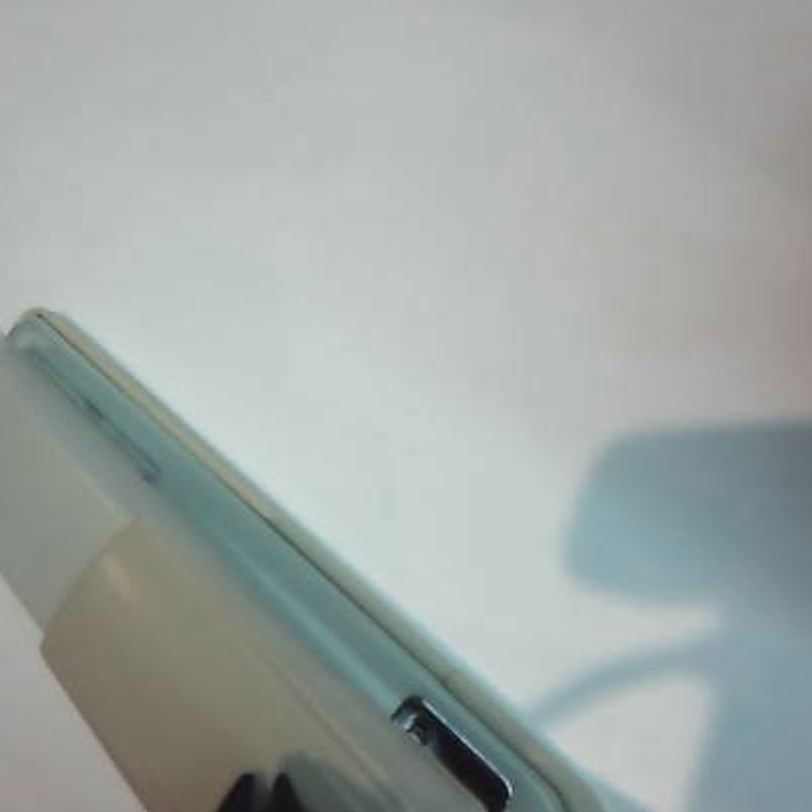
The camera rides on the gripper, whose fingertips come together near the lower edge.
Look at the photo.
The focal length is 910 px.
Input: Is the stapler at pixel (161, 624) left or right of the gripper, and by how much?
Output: left 0.7 inches
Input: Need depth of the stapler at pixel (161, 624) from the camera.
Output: 4.9 inches
